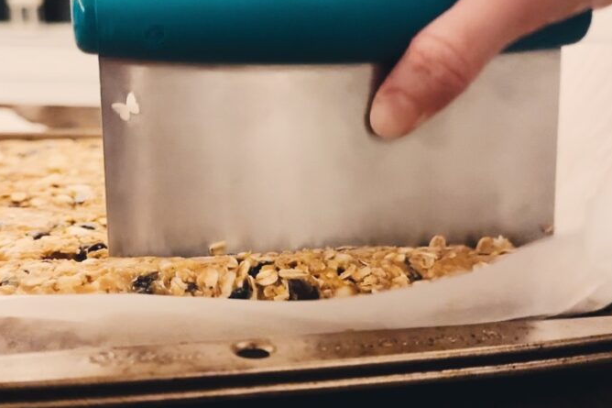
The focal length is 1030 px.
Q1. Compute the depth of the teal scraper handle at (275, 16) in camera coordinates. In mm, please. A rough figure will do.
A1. 304 millimetres

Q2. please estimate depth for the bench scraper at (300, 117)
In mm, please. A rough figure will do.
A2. 330 millimetres

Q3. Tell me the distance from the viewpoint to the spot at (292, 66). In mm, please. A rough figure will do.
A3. 322 millimetres

